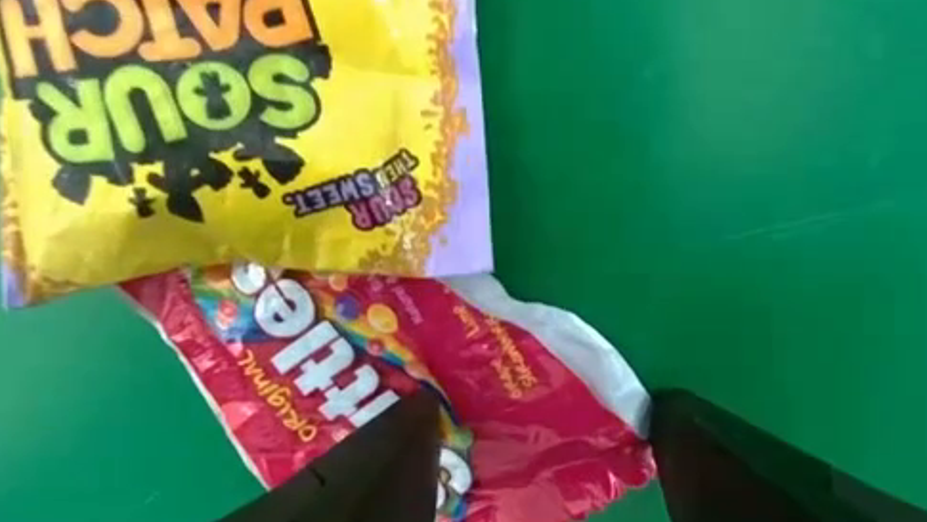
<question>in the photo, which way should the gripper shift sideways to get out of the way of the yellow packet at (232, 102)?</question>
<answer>right</answer>
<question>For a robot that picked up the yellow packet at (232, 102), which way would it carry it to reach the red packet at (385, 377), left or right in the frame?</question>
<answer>right</answer>
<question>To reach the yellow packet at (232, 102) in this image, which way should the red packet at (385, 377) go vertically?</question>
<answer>up</answer>
